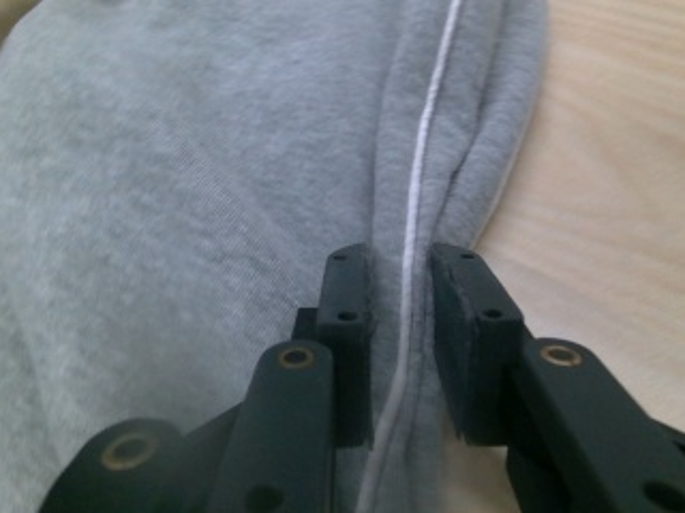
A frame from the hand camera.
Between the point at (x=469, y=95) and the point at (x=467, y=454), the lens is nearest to the point at (x=467, y=454).
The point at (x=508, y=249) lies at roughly 11.5 centimetres from the camera.
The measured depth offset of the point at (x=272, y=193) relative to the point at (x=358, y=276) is 3.4 centimetres.
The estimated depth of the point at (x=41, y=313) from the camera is 11.0 centimetres.
